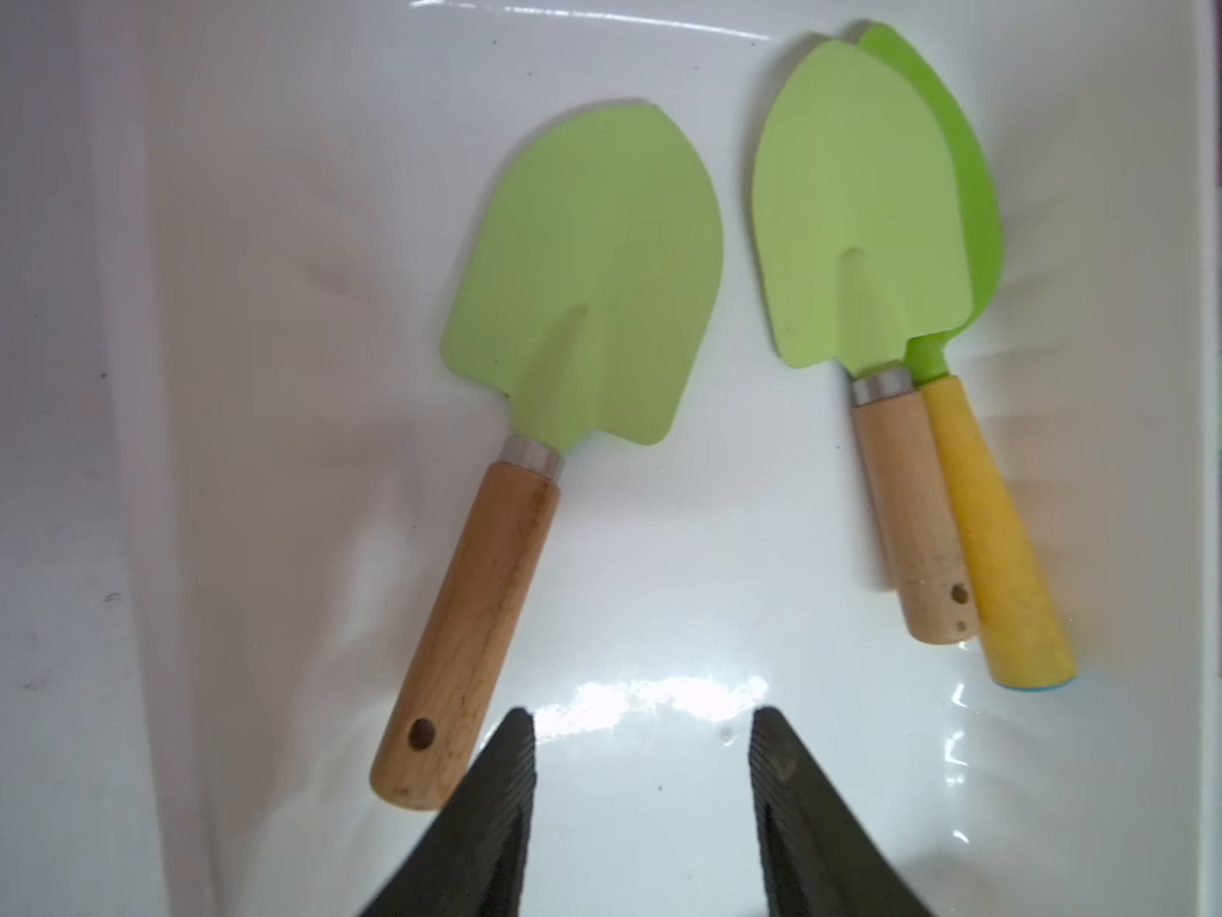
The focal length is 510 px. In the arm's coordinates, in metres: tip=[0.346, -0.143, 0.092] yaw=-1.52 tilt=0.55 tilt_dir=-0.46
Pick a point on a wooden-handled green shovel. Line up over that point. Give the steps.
Wooden-handled green shovel: at (864, 238)
Going straight down, the gripper lands at: (576, 620)
Offset right in the picture ~ 0.097 m
Offset up in the picture ~ 0.119 m
Picture right, in the arm's axes = (cos(yaw), sin(yaw)) = (cos(-1.52), sin(-1.52)) = (0.051, -0.999)
Picture up, in the arm's axes = (-sin(yaw), cos(yaw)) = (0.999, 0.051)
Move = offset right * picture right + offset up * picture up = 0.097 * (0.051, -0.999) + 0.119 * (0.999, 0.051) = (0.124, -0.091) m
Target = tip + move = (0.346, -0.143) + (0.124, -0.091) = (0.470, -0.234) m
Length of the move = sqrt(0.124**2 + (-0.091)**2) = 0.154 m
Already lined up (within 0.02 m)? 0.154 >= 0.02, so no
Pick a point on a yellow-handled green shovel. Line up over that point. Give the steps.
Yellow-handled green shovel: at (1009, 556)
Going straight down, the gripper lands at: (576, 620)
Offset right in the picture ~ 0.137 m
Offset up in the picture ~ 0.018 m
Picture right, in the arm's axes = (cos(yaw), sin(yaw)) = (cos(-1.52), sin(-1.52)) = (0.051, -0.999)
Picture up, in the arm's axes = (-sin(yaw), cos(yaw)) = (0.999, 0.051)
Move = offset right * picture right + offset up * picture up = 0.137 * (0.051, -0.999) + 0.018 * (0.999, 0.051) = (0.025, -0.136) m
Target = tip + move = (0.346, -0.143) + (0.025, -0.136) = (0.371, -0.279) m
Length of the move = sqrt(0.025**2 + (-0.136)**2) = 0.138 m
Already lined up (within 0.02 m)? 0.138 >= 0.02, so no
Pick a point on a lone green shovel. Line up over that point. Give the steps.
Lone green shovel: at (531, 456)
Going straight down, the gripper lands at: (576, 620)
Offset right in the picture ~ -0.015 m
Offset up in the picture ~ 0.050 m
Picture right, in the arm's axes = (cos(yaw), sin(yaw)) = (cos(-1.52), sin(-1.52)) = (0.051, -0.999)
Picture up, in the arm's axes = (-sin(yaw), cos(yaw)) = (0.999, 0.051)
Move = offset right * picture right + offset up * picture up = -0.015 * (0.051, -0.999) + 0.050 * (0.999, 0.051) = (0.049, 0.018) m
Target = tip + move = (0.346, -0.143) + (0.049, 0.018) = (0.395, -0.125) m
Length of the move = sqrt(0.049**2 + 0.018**2) = 0.052 m
Already lined up (within 0.02 m)? 0.052 >= 0.02, so no
